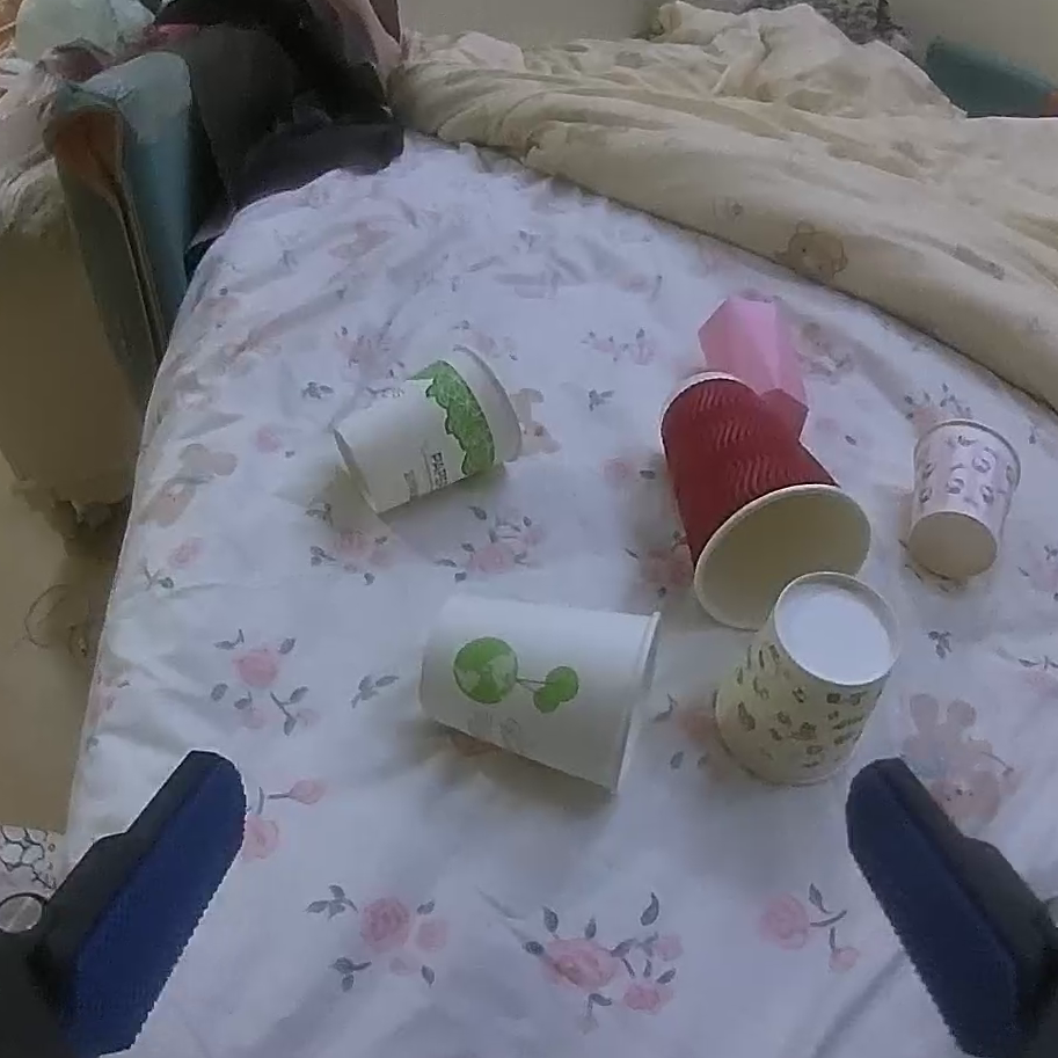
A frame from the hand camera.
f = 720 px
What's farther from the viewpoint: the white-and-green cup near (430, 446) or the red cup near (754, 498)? the white-and-green cup
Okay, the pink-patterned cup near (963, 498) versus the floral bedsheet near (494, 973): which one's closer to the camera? the floral bedsheet
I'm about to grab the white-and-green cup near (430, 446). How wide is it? 5.9 centimetres
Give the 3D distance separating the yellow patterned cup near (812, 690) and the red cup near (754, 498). 8.8 centimetres
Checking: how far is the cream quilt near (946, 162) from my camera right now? 74.9 centimetres
